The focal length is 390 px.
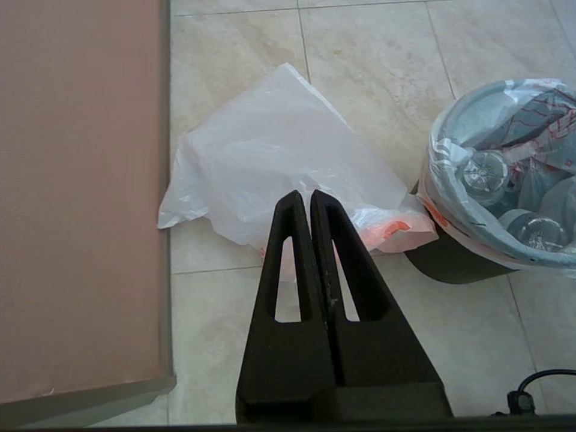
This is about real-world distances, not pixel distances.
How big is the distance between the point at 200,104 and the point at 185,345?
47.7cm

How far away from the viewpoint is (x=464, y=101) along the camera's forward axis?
0.49 m

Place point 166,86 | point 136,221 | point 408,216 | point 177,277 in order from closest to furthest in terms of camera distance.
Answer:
point 408,216, point 136,221, point 177,277, point 166,86

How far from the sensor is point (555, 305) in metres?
0.70

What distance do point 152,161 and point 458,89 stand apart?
0.65 metres

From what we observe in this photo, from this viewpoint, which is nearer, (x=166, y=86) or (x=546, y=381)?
(x=546, y=381)

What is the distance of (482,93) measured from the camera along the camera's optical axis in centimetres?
50.1

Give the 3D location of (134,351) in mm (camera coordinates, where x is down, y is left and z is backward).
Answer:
(168, 191, -477)

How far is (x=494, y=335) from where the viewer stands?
2.221ft

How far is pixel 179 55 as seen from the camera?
85.4 cm

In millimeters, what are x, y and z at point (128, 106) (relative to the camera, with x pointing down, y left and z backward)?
(-164, 241, -584)

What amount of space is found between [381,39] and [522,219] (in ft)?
1.80

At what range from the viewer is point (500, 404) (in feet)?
2.11

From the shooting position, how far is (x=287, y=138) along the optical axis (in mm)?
585

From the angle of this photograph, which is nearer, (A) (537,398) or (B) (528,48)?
(A) (537,398)

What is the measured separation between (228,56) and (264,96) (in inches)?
9.15

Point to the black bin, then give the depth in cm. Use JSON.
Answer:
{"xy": [449, 263], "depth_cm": 60.0}

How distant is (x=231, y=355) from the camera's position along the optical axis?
616mm
